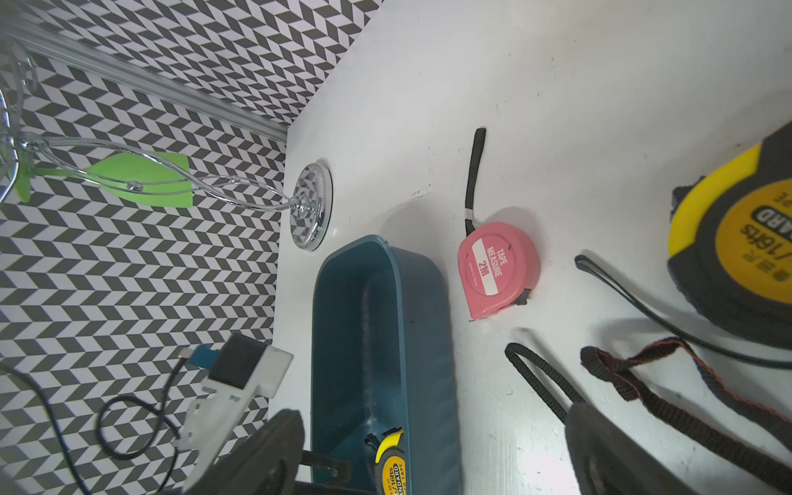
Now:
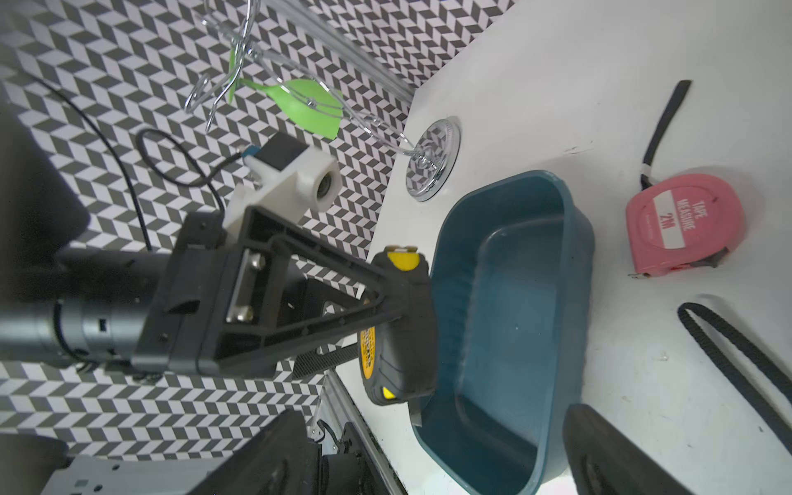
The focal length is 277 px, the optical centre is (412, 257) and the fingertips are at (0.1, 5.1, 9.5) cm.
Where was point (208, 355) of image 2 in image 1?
out of view
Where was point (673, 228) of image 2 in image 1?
[489, 275]
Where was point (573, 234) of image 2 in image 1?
[406, 298]
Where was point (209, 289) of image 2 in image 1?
out of view
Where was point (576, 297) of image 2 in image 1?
[428, 354]
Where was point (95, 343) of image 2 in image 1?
out of view
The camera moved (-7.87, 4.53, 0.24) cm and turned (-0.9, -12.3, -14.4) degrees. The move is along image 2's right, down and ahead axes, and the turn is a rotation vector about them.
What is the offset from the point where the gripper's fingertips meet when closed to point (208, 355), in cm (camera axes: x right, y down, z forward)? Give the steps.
In image 1: out of view, so can't triangulate
Depth ≈ 9.6 cm
Right of the camera ≈ -7.2 cm
Down from the camera ≈ 3.2 cm
Offset = (right, down, depth) - fingertips = (-7.2, 3.2, 9.6) - (0.1, 5.1, 9.5) = (-7.3, -1.9, 0.1) cm
Between the fingers? no
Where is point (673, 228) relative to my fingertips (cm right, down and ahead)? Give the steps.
In image 1: (489, 275)
Lens distortion: small
With the camera's turn undone = (489, 275) rotated by (0.9, 12.3, 14.4) degrees = (550, 300)
Parallax in x = 550 - 673 = -123 px
Pixels from centre = 550 - 412 = 138 px
Depth = (focal length · move right - pixels from centre · move ahead) / parallax = (277 · (-7.87) - 138 · 0.24) / (-123) = (-2179.99 - 33.12) / (-123) = -2213.11 / (-123) = 18.0 cm
Right of the camera = (x - centre x) · depth / focal length = (673 - 412) · 18.0 / 277 = 17.0 cm
Down from the camera = (y - centre y) · depth / focal length = (228 - 257) · 18.0 / 277 = -1.9 cm
Offset = (right, down, depth) - fingertips = (17.0, -1.9, 18.0) - (0.1, 5.1, 9.5) = (16.9, -7.0, 8.5) cm
Between the fingers? no
